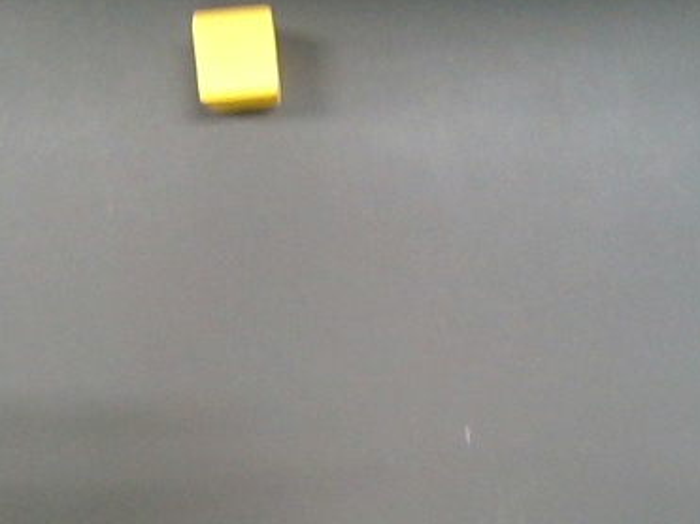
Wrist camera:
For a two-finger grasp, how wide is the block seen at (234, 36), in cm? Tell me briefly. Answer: The true width of the block seen at (234, 36) is 5.0 centimeters.
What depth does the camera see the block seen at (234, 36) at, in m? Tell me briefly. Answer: The camera sees the block seen at (234, 36) at a depth of 0.452 meters.
